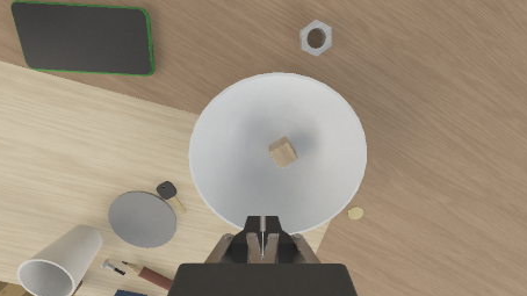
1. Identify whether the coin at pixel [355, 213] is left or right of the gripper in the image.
right
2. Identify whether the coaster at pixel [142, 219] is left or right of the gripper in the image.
left
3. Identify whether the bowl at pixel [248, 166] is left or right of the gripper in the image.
left
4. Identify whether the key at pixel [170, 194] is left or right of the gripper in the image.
left
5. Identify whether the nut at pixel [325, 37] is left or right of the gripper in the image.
right
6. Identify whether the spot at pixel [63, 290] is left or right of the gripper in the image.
left
